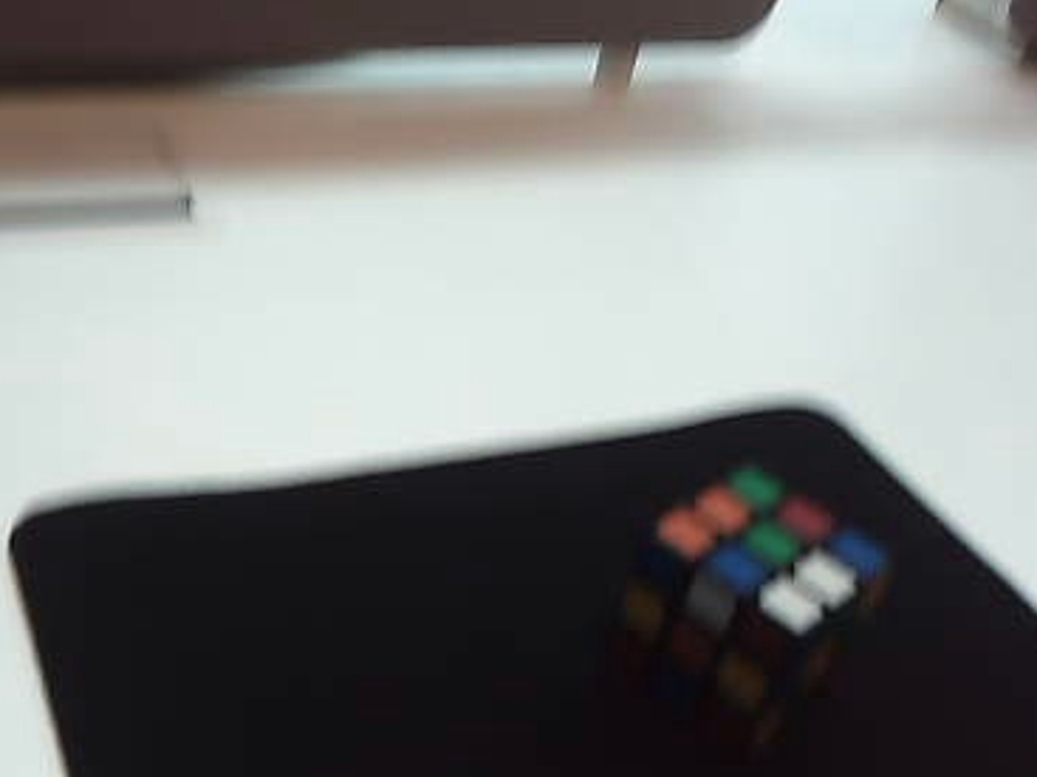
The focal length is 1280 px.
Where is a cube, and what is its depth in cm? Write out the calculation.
Location: (747, 589)
Edges: (669, 701), (812, 501)
Size in the image = sqrt((812 - 669)**2 + (701 - 501)**2) = 246 px
Physical size ~ 8.0 cm
Depth = focal length * physical size / size in the image = 1280 * 8.0 / 246 = 41.6 cm
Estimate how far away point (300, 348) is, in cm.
56.3
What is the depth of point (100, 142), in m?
0.684
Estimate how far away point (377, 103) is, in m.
0.765
